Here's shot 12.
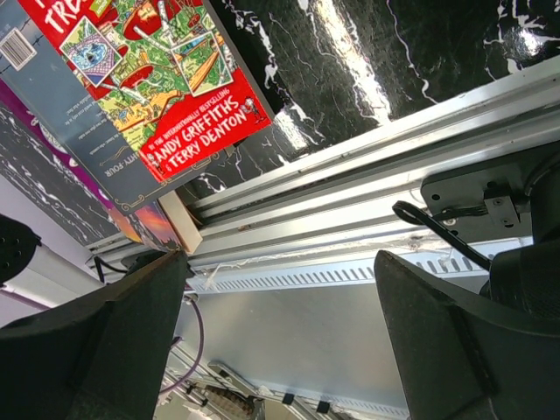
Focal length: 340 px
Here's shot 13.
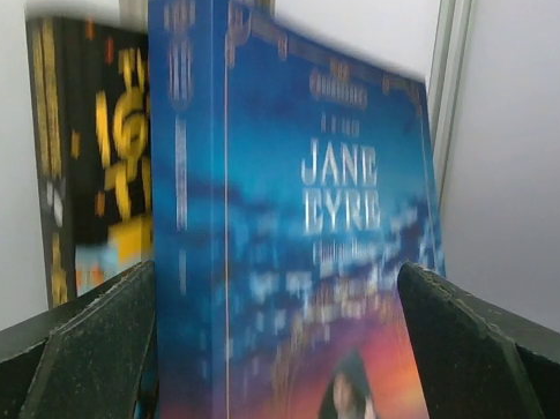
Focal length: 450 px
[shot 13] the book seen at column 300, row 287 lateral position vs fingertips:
Right by 0.6 cm
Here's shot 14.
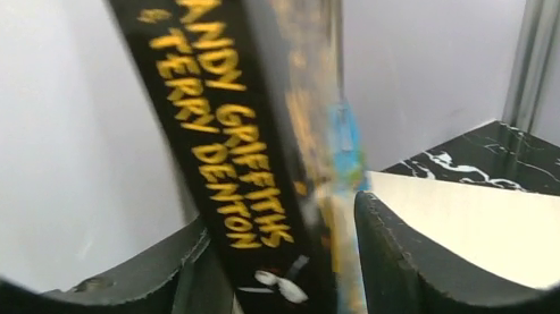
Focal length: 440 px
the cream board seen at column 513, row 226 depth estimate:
28.7 cm
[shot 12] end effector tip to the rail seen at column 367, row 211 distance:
19.5 cm
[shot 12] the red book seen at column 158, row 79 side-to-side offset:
Left by 9.8 cm
